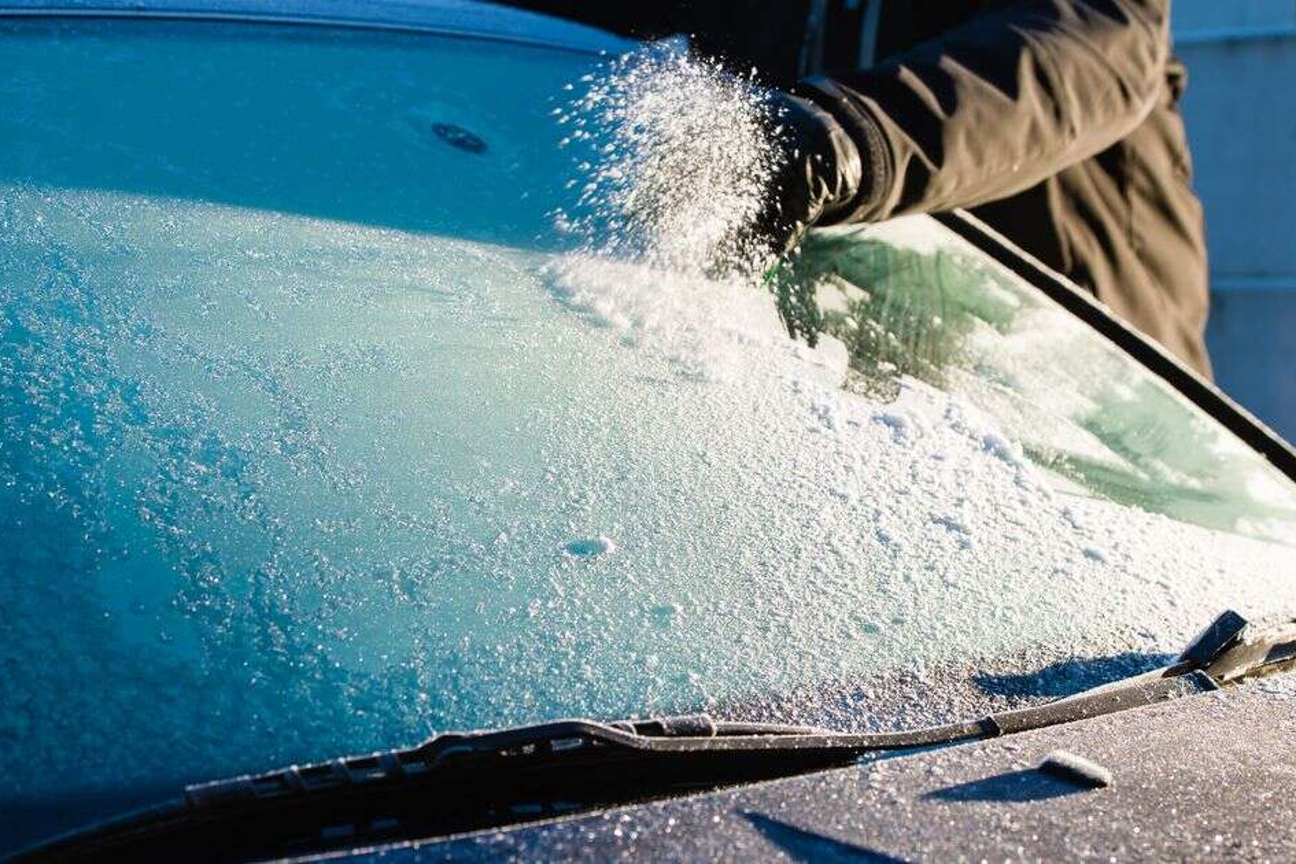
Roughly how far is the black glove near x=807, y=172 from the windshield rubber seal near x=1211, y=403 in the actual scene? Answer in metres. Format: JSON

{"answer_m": 0.46}

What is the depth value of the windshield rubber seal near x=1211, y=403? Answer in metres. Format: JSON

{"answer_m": 2.52}

